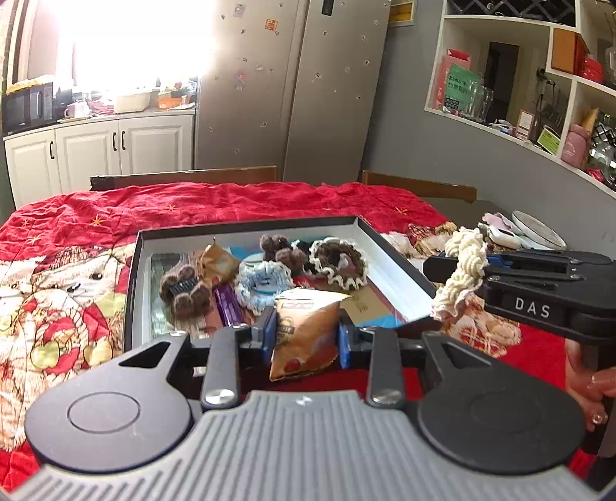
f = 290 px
Ranking the orange snack packet seen at x=303, y=335 and the fridge seen at x=293, y=88 by distance from the camera, which comes out farther?
a. the fridge
b. the orange snack packet
-> a
If you measured from the camera, would the plate seen at x=539, y=229 or the shallow black box seen at x=400, y=258 be closer?
a. the shallow black box
b. the plate
-> a
In this picture, how far from the camera is the cream knitted scrunchie seen at x=464, y=270?
a. 7.5 centimeters
b. 3.9 centimeters
c. 14.5 centimeters
-> c
Has the spot at pixel x=375, y=218 got more than 30 centimeters of space between it and the camera?
a. No
b. Yes
-> b
Please report the distance between the lens and the spot at pixel x=368, y=138.
a. 22.8 centimeters
b. 43.6 centimeters
c. 83.4 centimeters
d. 159.5 centimeters
-> d
